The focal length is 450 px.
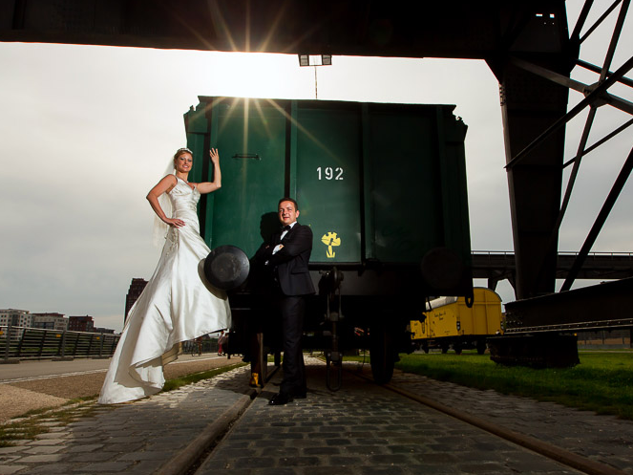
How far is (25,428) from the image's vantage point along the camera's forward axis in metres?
3.18

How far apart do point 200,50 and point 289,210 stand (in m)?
3.71

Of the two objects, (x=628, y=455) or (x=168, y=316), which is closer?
(x=628, y=455)

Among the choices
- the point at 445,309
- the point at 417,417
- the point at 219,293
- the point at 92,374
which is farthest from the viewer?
the point at 445,309

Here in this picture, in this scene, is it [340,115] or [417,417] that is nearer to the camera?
[417,417]

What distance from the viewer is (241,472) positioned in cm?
225

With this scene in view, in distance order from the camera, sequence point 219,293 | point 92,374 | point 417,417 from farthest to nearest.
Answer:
point 92,374
point 219,293
point 417,417

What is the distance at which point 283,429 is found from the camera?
3318 millimetres

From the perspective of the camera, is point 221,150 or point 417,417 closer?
point 417,417

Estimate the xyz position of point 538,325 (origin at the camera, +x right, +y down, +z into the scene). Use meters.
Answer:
(2.87, 1.14, 6.12)

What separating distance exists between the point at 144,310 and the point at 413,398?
298 centimetres

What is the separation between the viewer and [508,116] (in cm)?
690

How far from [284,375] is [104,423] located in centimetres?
181

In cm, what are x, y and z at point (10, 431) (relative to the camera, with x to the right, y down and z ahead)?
(-218, 138, 304)

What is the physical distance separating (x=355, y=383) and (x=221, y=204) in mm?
3521

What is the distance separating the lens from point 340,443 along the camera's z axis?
9.38ft

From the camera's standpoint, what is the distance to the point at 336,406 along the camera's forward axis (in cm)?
441

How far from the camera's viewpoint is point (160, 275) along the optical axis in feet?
15.0

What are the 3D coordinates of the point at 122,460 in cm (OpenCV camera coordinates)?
(-105, 120, 236)

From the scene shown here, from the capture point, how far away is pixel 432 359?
14.8 meters

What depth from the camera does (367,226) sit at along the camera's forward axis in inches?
204

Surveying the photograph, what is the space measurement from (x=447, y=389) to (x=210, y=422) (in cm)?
364

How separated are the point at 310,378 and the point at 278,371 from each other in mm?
1575
